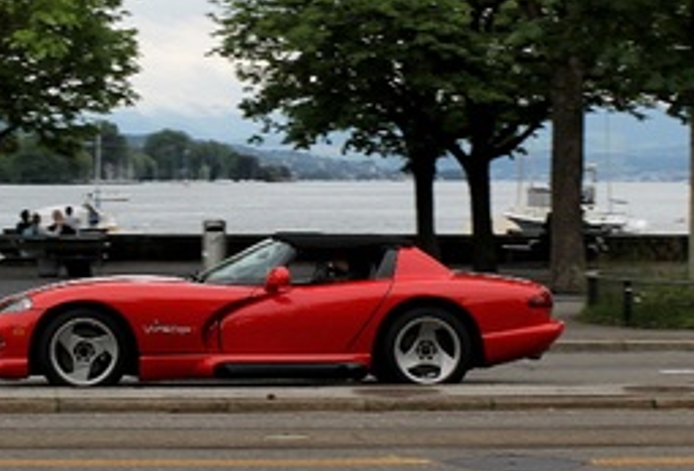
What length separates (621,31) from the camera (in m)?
26.8

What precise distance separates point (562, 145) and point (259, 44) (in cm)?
1030

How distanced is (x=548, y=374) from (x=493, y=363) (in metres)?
2.58

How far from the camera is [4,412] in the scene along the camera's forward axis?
15049 millimetres

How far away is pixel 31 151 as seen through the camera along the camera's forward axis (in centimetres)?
4952

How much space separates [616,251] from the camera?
32.9m

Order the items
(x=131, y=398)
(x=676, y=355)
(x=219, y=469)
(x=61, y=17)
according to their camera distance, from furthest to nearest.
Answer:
(x=61, y=17)
(x=676, y=355)
(x=131, y=398)
(x=219, y=469)

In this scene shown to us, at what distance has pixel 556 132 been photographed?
3445 cm

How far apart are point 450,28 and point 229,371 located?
23038mm

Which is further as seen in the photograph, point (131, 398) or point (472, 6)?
point (472, 6)

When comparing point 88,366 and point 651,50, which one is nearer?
point 88,366

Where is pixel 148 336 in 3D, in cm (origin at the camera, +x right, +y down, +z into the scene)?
(-165, 84, 1657)

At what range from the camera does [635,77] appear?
2634cm

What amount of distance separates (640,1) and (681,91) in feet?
4.53

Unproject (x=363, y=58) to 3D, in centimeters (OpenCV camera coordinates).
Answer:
(32, -345, 3884)

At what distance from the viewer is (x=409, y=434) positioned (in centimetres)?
1382

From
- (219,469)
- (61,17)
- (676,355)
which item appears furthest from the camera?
(61,17)

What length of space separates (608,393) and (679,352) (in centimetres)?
753

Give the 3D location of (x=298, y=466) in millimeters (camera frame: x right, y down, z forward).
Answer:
(-293, 1383, 11917)

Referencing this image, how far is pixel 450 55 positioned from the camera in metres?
39.5

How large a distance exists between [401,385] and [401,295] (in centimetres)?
76

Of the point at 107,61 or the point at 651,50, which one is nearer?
the point at 651,50

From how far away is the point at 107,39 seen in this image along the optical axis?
46.1m
